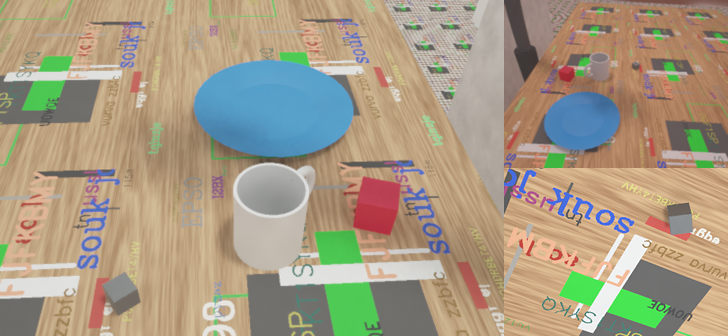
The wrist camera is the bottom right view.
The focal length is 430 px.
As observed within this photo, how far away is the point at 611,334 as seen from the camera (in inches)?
22.56

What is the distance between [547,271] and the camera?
1.672 ft

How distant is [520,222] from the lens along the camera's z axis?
0.469 metres

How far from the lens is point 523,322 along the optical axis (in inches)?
22.09

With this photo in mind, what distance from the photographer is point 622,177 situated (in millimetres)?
434

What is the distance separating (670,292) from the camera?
0.529m

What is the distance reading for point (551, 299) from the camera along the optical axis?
0.537 m
